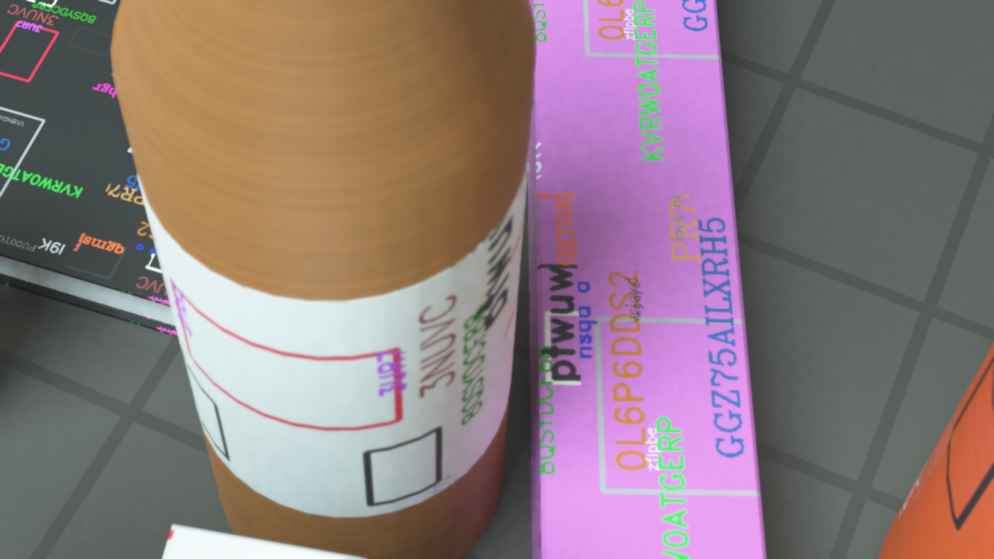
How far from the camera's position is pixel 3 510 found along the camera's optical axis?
34.8 cm

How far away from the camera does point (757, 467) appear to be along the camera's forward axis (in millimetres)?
321

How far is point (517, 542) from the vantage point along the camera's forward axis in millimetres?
348

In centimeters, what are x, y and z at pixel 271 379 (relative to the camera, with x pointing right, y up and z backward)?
(-3.5, -1.6, -26.5)

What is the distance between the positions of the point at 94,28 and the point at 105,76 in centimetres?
1.5

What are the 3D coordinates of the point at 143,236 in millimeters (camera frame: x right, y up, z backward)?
(-77, 9, -368)

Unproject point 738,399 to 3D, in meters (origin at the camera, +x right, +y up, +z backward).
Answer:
(0.047, -0.023, -0.328)

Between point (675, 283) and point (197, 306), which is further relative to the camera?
point (675, 283)

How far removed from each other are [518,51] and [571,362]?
11.1 cm

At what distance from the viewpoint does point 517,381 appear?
36.8 centimetres

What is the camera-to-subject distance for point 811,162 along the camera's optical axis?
1.318 feet

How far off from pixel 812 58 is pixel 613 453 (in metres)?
0.143

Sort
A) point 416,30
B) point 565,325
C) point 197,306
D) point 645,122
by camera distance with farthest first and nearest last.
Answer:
point 645,122 → point 565,325 → point 197,306 → point 416,30

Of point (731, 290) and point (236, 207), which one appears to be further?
point (731, 290)

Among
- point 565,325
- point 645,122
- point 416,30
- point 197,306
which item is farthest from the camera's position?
point 645,122

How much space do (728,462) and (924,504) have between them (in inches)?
1.47

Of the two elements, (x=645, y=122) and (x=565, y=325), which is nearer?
(x=565, y=325)

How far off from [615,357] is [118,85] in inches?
5.19

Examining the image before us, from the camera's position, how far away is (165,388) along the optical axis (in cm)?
36.4

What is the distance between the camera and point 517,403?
0.365m

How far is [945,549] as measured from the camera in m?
0.290

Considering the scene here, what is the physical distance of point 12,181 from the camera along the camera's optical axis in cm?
37.5
